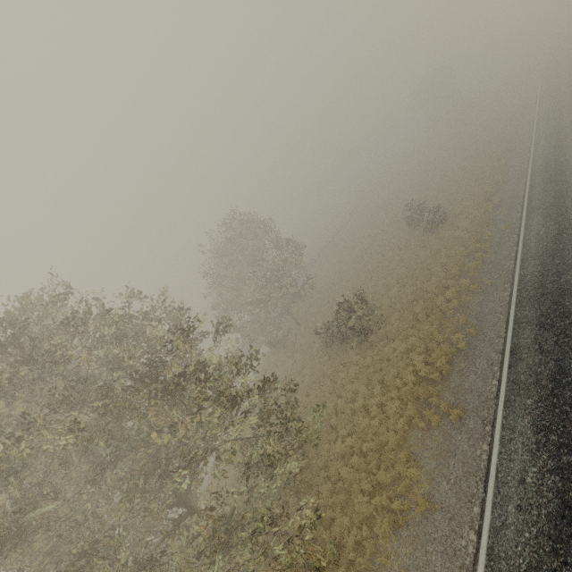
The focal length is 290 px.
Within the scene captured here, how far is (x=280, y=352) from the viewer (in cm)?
2911

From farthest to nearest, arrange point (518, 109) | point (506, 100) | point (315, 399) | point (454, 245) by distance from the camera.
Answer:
1. point (506, 100)
2. point (518, 109)
3. point (454, 245)
4. point (315, 399)

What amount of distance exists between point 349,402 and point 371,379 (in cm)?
204

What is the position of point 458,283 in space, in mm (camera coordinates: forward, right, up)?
(18906, 11432, 148)

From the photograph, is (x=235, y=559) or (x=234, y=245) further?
(x=234, y=245)

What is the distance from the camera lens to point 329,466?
594 inches

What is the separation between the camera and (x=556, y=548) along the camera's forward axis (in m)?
7.62

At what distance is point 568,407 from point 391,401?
7.05m

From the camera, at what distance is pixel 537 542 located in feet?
26.0

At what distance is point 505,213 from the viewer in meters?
22.0

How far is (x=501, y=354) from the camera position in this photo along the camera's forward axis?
13188mm

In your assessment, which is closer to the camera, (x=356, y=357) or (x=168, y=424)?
(x=168, y=424)

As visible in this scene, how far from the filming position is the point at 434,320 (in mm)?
17516

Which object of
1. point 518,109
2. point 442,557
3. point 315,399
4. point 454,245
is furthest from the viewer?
point 518,109

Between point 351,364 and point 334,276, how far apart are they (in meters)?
18.7

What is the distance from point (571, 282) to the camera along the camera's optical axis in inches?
526

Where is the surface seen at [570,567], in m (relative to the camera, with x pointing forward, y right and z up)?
(7.22, 7.18, -7.12)
